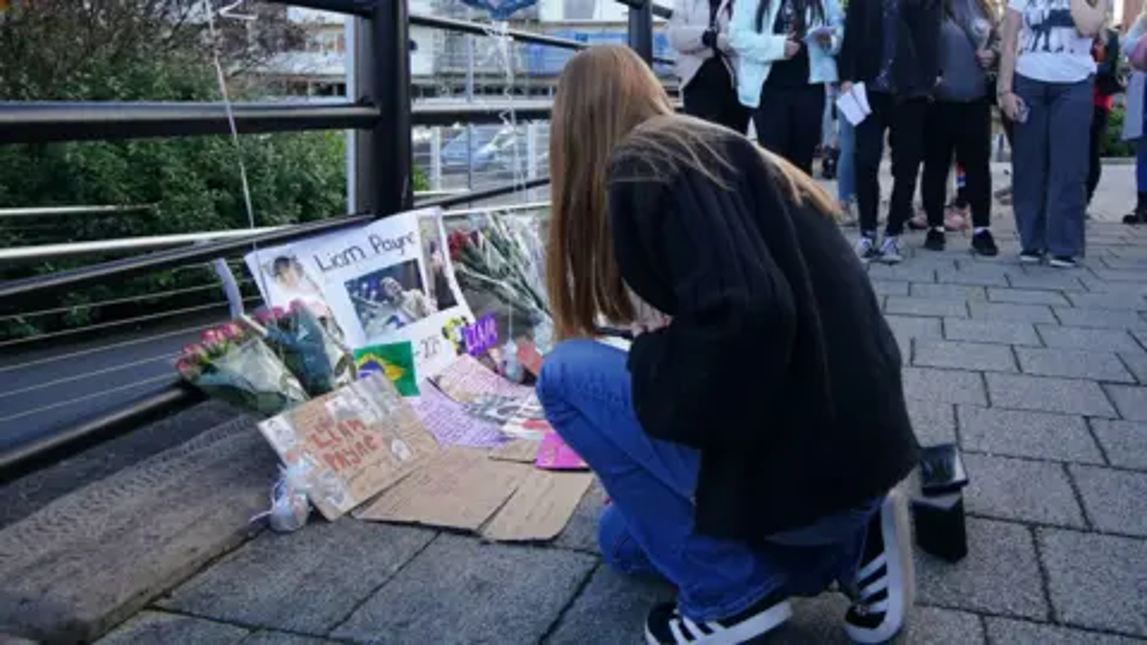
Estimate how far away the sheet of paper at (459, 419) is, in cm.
309.2
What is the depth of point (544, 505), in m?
2.506
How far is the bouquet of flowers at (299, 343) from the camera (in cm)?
282.2
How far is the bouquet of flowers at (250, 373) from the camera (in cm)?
265.8
